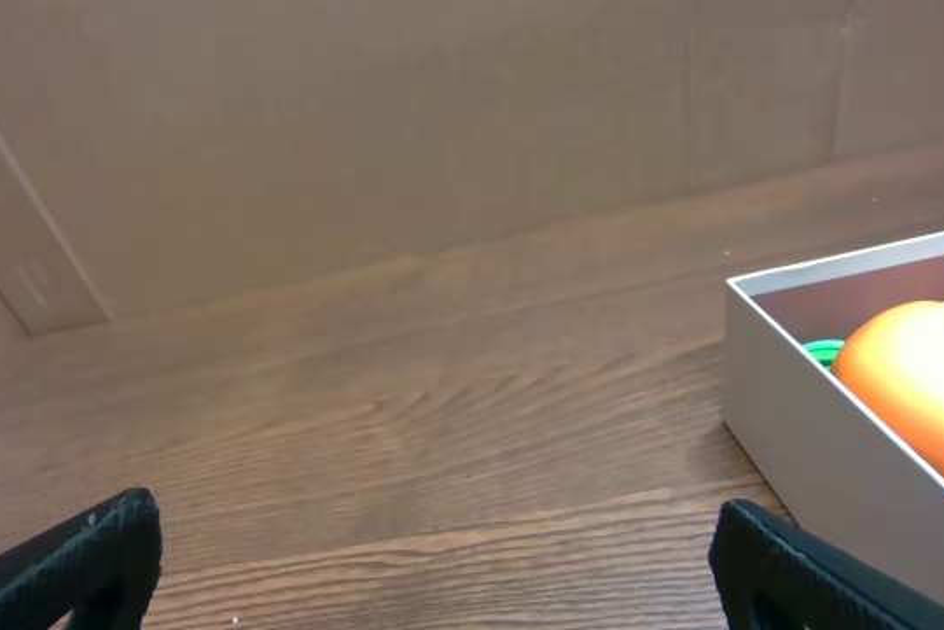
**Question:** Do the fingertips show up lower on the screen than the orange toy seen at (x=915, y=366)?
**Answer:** Yes

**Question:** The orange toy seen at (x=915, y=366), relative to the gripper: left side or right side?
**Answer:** Right

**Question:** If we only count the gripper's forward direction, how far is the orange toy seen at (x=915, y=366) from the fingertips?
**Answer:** 4 in

